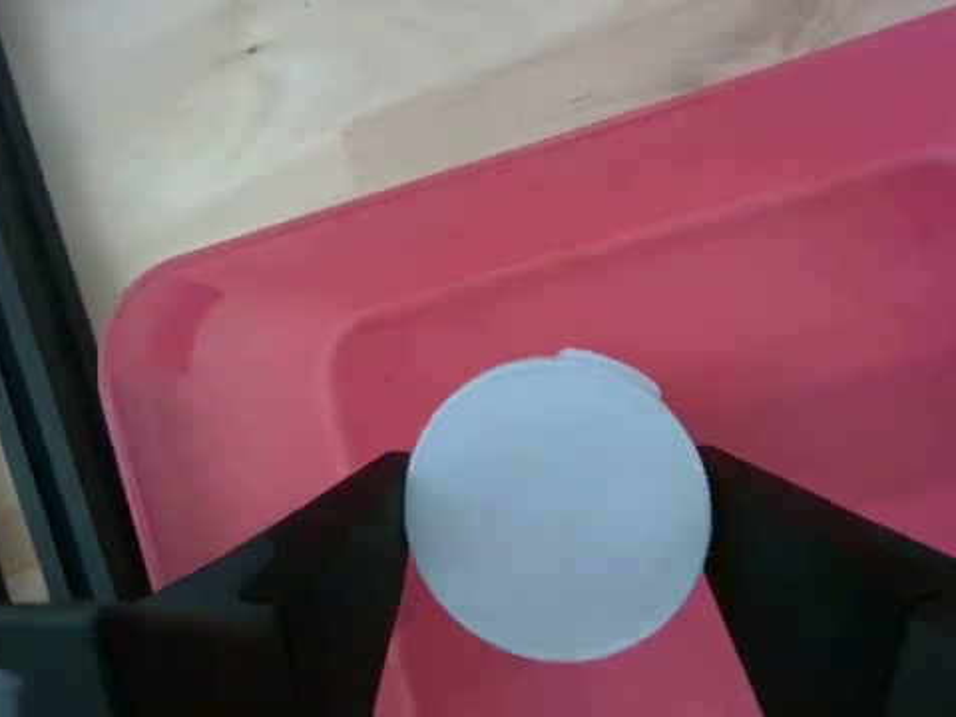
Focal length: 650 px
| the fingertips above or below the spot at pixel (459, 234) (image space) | Below |
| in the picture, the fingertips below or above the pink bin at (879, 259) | Below |
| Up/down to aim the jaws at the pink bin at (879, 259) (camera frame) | Up |
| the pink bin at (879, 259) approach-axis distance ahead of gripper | 54 millimeters |
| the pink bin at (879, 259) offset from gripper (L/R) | Right 82 millimeters |
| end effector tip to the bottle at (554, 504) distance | 16 millimeters |
